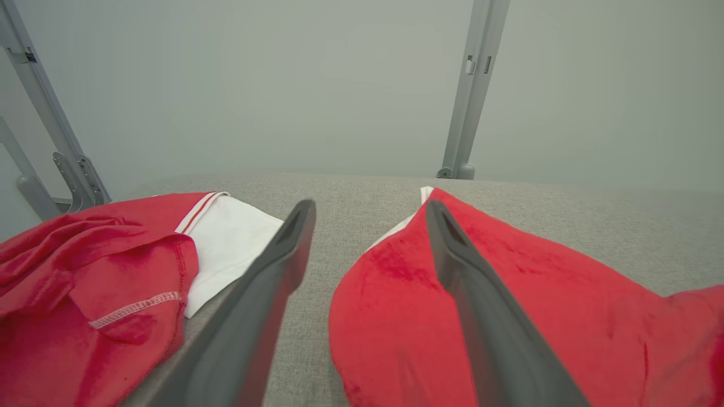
<question>Report the depth value at the spot at pixel (414, 352).
a: 260 millimetres
b: 83 millimetres
c: 147 millimetres
d: 459 millimetres</question>
<answer>c</answer>
<question>Report the depth value at the spot at pixel (465, 250).
a: 81 millimetres
b: 173 millimetres</question>
<answer>a</answer>
<question>Report the depth value at the spot at pixel (285, 205).
a: 119 millimetres
b: 166 millimetres
c: 326 millimetres
d: 233 millimetres</question>
<answer>c</answer>
<question>Report the depth value at the spot at pixel (646, 67).
a: 570 millimetres
b: 364 millimetres</question>
<answer>a</answer>
<question>Report the depth value at the spot at pixel (640, 249).
a: 1021 millimetres
b: 276 millimetres
c: 1965 millimetres
d: 531 millimetres</question>
<answer>b</answer>
<question>Report the depth value at the spot at pixel (554, 323).
a: 46 millimetres
b: 89 millimetres
c: 173 millimetres</question>
<answer>c</answer>
